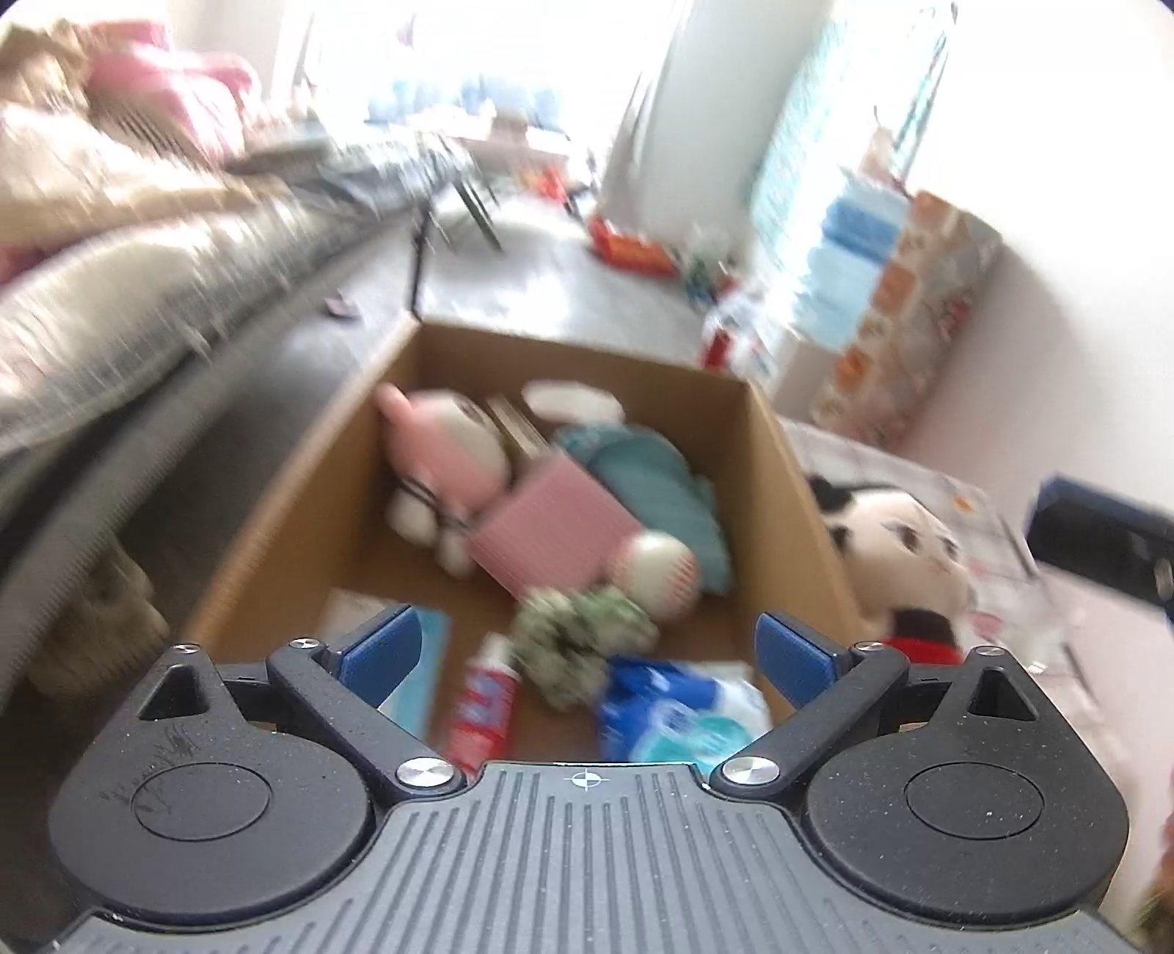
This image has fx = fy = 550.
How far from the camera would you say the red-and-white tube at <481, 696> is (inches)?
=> 10.7 inches
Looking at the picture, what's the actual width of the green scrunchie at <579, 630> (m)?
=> 0.074 metres
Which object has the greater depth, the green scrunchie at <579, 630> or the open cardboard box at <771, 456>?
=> the open cardboard box
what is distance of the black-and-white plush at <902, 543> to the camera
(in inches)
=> 13.1 inches
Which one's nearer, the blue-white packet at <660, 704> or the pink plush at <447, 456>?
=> the blue-white packet
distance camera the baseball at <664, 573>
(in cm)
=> 33.3 centimetres
